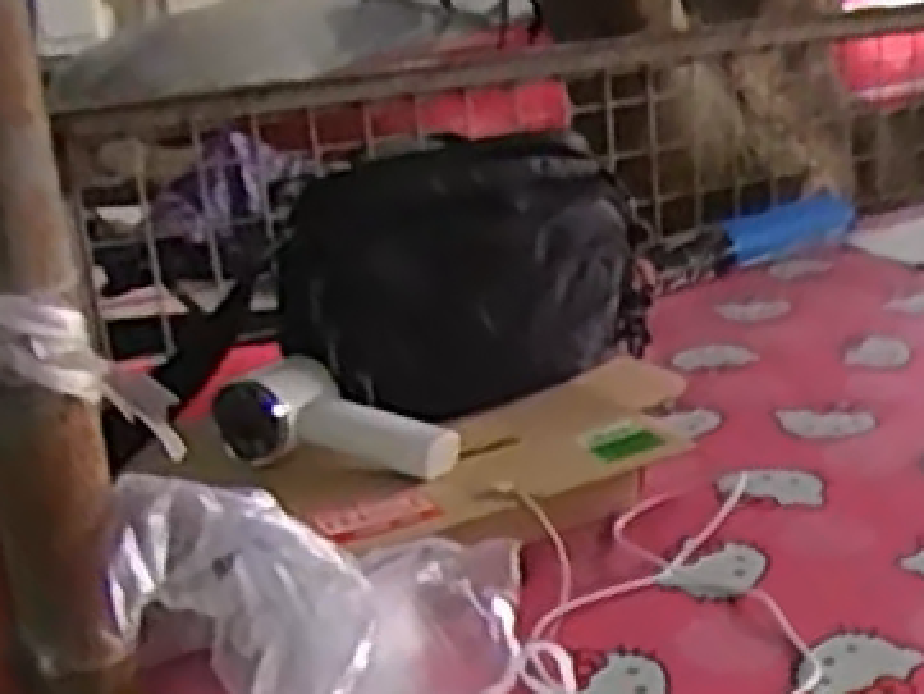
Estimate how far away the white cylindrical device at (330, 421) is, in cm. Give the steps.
Opposite edges: (210, 410), (455, 430)
Physical size ≈ 15.9 cm
Size in pixels = √((455 − 210)² + (430 − 410)²) = 246 px
Focal length ≈ 1520 px
Depth = focal length × physical size / size in pixels = 1520 × 15.9 / 246 = 98.2 cm
